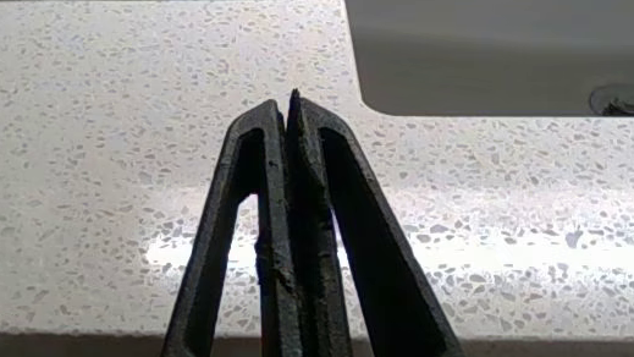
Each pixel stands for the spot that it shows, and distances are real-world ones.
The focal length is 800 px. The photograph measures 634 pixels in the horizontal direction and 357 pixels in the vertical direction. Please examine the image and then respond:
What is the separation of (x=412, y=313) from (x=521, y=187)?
0.838 feet

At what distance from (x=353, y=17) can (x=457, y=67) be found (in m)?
0.093

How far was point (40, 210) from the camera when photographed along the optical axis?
1.043 ft

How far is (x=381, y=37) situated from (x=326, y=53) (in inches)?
10.17

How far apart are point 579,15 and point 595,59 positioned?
3.9cm

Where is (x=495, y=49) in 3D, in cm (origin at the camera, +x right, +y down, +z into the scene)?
(14.4, -10.6, 67.7)

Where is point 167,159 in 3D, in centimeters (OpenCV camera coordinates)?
(-6.6, -0.8, 34.7)

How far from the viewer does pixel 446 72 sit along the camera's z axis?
65.0cm

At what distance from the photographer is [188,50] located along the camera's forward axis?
41.7 cm

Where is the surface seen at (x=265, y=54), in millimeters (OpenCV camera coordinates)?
(-28, -65, 418)

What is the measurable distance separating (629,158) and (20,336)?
0.264m

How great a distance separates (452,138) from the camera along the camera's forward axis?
368 millimetres

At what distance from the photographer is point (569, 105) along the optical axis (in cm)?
64.0

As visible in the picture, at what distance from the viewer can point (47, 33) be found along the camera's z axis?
1.385 ft

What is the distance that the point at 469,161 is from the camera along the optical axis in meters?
0.356

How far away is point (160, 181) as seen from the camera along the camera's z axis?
33.6 centimetres

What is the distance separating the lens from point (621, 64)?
0.680m
